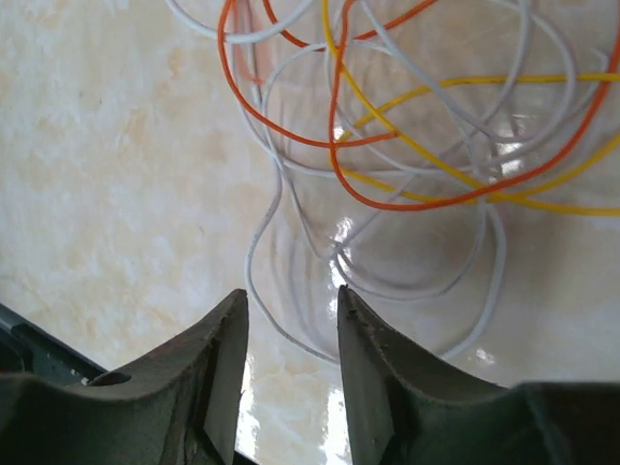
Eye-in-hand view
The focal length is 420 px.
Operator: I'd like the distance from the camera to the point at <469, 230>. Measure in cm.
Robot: 13.9 cm
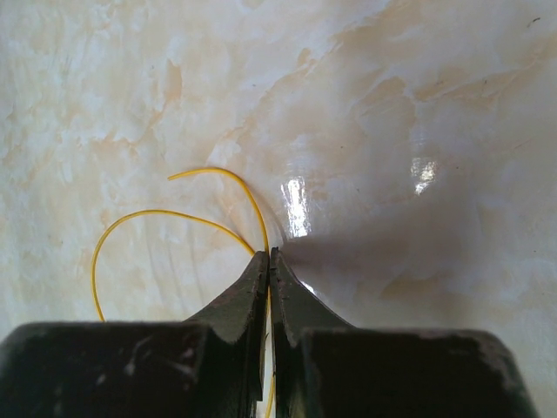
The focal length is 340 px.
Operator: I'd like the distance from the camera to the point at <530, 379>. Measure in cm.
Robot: 10.5 cm
